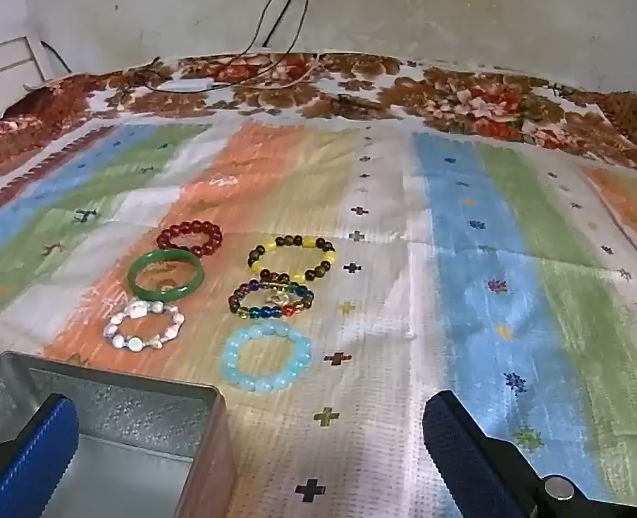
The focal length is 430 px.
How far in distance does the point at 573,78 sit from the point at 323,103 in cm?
74.3

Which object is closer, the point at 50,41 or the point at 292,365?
the point at 292,365

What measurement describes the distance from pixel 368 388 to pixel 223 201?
32.9 centimetres

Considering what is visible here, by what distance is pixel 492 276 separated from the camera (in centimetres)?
40.4

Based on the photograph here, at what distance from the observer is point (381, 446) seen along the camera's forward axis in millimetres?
239

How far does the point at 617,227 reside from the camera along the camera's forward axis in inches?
20.38

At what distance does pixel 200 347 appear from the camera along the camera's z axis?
316 mm

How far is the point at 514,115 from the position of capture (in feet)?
2.89

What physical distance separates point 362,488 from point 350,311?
16.5 centimetres

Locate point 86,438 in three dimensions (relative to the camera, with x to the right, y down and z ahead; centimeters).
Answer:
(-14.4, 11.3, 22.8)

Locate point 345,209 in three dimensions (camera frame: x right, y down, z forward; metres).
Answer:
(0.032, -0.058, 0.505)

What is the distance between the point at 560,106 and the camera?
2.965 feet

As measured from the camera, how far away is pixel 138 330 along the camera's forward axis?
330mm

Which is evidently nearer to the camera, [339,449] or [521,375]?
[339,449]

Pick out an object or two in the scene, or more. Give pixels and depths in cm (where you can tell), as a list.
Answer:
- green bangle [166,276]
- striped cloth [542,315]: 36.0 cm

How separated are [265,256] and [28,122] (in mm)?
873

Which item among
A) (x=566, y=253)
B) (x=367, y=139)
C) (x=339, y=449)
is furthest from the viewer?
(x=367, y=139)

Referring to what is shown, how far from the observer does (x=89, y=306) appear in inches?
13.53
